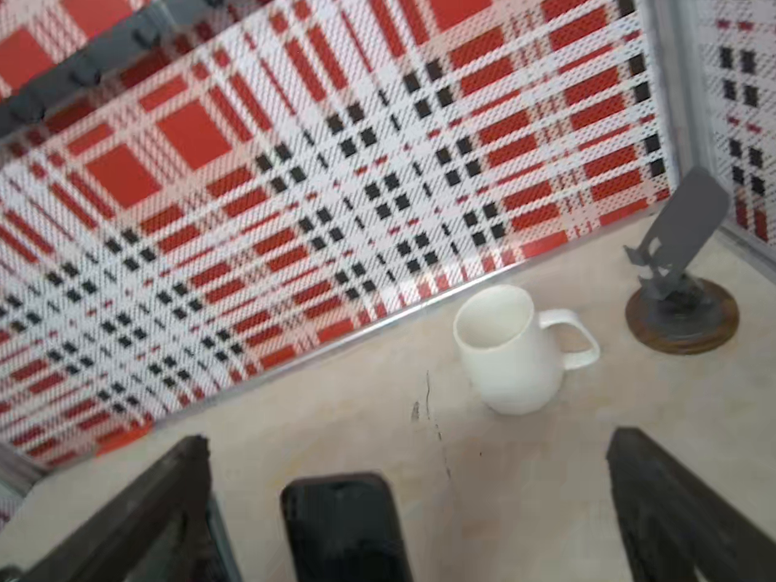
Listing the phone and the mug by position from left to right, someone accidentally reversed the order. Which ended up first, the phone or the mug?
the mug
On a centred gripper, which side is a bumper pad against the mug least needed, right or left?
left
After mirroring the image top-to-bottom, which would appear higher, the wooden disc or the phone?
the phone
Because of the wooden disc, which side of the frame is the safe lane, right or left?
left
Sliding the phone straight sideways in the image until it meets the wooden disc, which direction would it travel: left or right?
right
